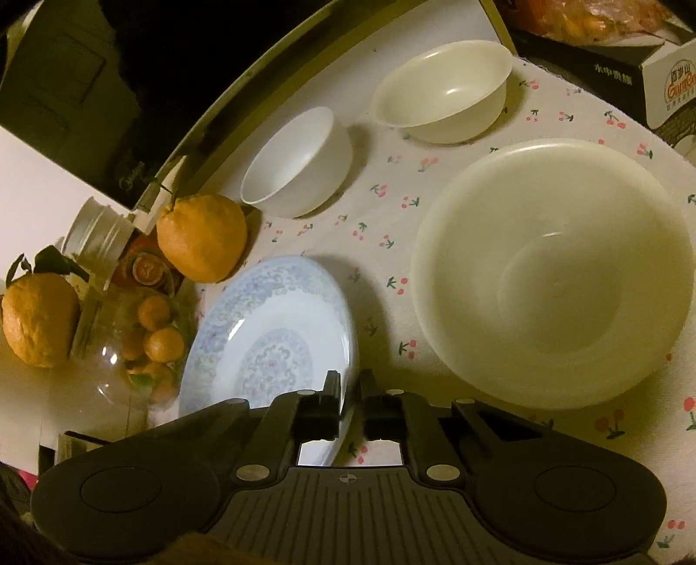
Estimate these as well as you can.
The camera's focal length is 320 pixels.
- The big bowl at x=553, y=273 is how far from the camera?
A. 237mm
B. 132mm
- B.
- Tell me the distance between the cream bowl at x=443, y=100 and the big bowl at x=553, y=273.
A. 181mm
B. 535mm
C. 311mm
- A.
- delta depth the cream bowl at x=443, y=100 vs point x=498, y=167?
A. 284mm
B. 95mm
C. 165mm
- B.
- how far away is point x=482, y=81 from the camera in this shot
A. 45mm
B. 196mm
C. 22mm
D. 94mm
- B.
